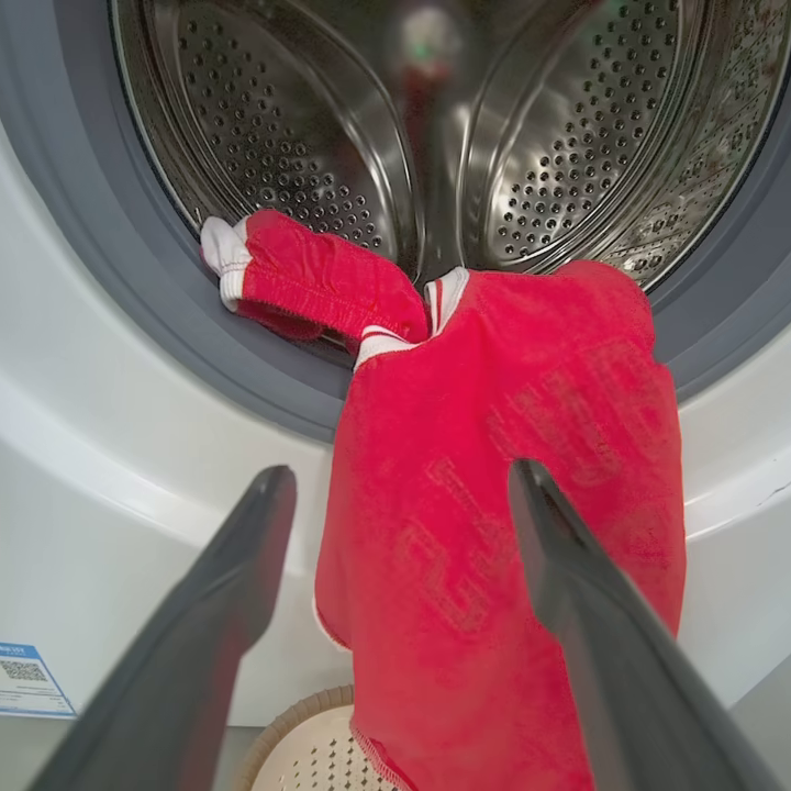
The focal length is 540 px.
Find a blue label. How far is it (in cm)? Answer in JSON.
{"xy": [3, 672], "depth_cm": 33.3}
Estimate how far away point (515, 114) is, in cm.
45.4
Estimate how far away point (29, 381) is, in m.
0.217
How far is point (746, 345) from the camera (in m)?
0.225
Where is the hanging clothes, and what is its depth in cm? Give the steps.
Pixel: (485, 516)
Edges: (324, 532), (678, 421)
Size in pixels = √((678 - 324)² + (532 - 421)²) = 371 px
Real size ≈ 15.3 cm
Distance = focal length × real size / size in pixels = 540 × 15.3 / 371 = 22.3 cm
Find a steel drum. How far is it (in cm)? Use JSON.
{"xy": [572, 121], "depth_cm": 46.0}
